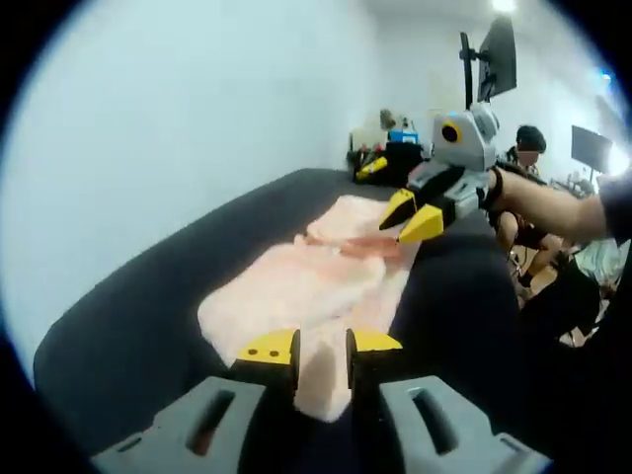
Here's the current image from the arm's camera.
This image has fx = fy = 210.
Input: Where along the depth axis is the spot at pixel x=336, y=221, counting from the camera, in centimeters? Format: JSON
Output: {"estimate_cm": 35.7}
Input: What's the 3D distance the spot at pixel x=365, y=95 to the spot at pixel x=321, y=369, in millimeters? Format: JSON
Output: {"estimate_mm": 1787}
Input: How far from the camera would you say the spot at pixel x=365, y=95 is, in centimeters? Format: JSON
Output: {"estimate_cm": 137.4}
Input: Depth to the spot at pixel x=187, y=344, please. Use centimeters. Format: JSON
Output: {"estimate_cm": 17.8}
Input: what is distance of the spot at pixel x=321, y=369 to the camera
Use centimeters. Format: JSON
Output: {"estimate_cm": 16.0}
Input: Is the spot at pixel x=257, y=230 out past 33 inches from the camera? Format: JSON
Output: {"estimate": false}
